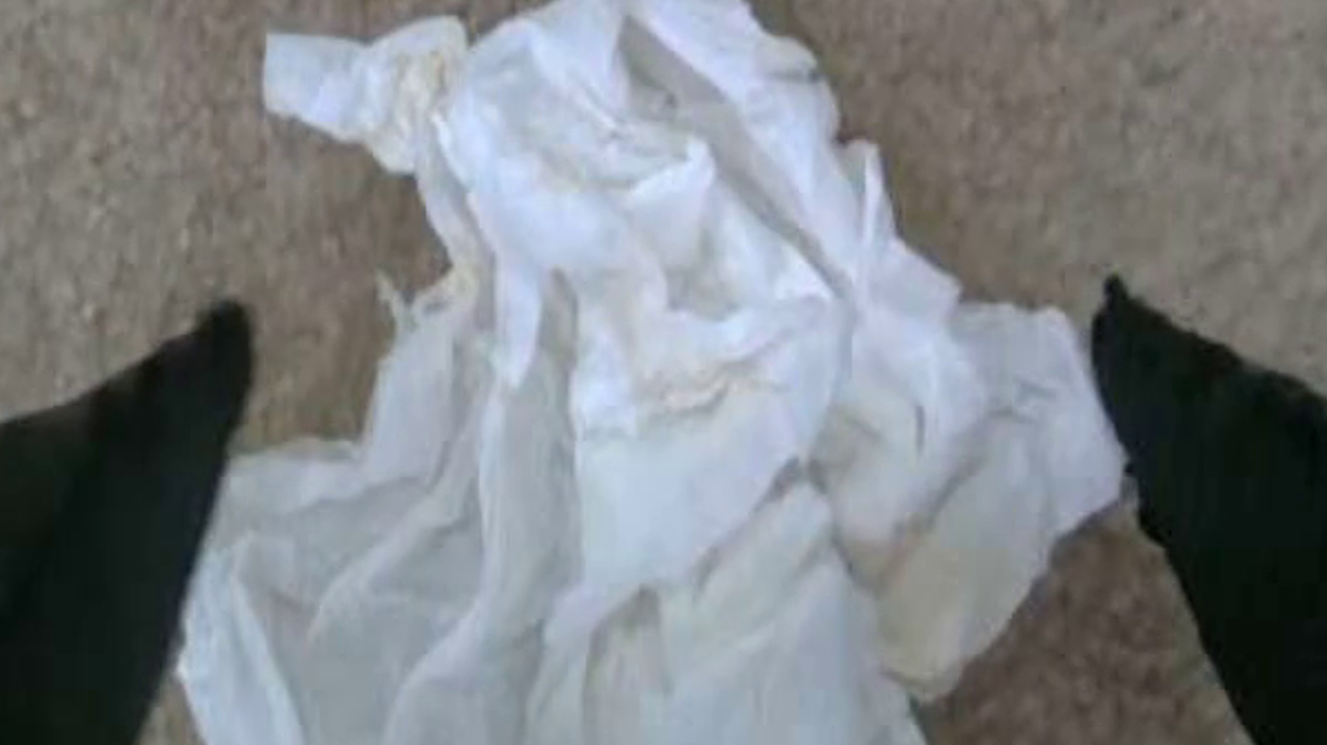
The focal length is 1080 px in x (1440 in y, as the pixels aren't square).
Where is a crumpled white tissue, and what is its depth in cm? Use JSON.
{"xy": [655, 533], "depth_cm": 11.9}
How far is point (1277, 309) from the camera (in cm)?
12.4
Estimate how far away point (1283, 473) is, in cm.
9.1
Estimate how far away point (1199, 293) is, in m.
0.13
